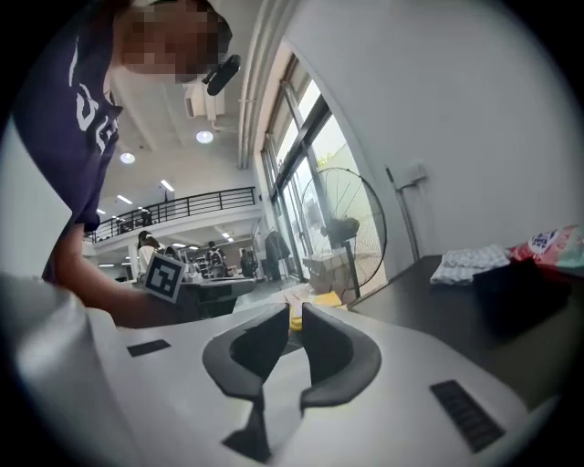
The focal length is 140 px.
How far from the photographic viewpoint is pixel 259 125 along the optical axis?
130.74 inches

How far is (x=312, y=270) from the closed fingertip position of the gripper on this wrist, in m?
1.53

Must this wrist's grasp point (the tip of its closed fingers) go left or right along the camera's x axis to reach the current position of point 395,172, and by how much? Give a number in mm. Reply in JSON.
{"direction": "right", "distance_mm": 615}

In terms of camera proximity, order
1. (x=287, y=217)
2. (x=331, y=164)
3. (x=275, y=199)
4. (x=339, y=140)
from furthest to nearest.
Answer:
(x=275, y=199)
(x=287, y=217)
(x=331, y=164)
(x=339, y=140)

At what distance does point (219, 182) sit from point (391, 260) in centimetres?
567.9

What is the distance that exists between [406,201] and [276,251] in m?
3.16

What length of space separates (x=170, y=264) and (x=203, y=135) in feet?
17.45

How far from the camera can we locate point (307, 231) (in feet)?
8.86

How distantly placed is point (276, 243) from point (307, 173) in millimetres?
1934

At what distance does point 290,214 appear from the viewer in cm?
338.8

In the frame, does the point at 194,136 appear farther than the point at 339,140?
Yes

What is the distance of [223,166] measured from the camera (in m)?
4.72

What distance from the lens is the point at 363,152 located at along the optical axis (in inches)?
33.61

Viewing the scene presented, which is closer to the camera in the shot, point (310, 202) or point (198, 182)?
point (310, 202)

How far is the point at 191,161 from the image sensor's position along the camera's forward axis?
4.28m

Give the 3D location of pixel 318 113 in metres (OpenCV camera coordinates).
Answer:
(0.306, -1.627, 1.478)

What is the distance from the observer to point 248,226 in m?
5.27

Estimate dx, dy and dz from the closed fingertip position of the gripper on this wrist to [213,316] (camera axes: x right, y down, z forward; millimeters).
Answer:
(-139, 92, 99)

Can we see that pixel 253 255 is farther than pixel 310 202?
Yes

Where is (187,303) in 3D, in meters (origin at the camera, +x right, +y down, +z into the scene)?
(-0.173, 0.109, 0.175)

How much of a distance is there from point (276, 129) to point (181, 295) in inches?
164.89

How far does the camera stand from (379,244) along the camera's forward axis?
35.12 inches

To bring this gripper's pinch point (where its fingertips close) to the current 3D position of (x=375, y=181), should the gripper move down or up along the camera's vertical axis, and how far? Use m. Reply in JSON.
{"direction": "up", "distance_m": 0.417}

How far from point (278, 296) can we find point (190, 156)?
603.2cm

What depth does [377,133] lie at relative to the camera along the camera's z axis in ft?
2.34

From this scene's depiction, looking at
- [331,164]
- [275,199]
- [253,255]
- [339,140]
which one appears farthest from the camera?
[253,255]

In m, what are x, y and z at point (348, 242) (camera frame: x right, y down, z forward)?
(0.364, 0.048, 0.911)
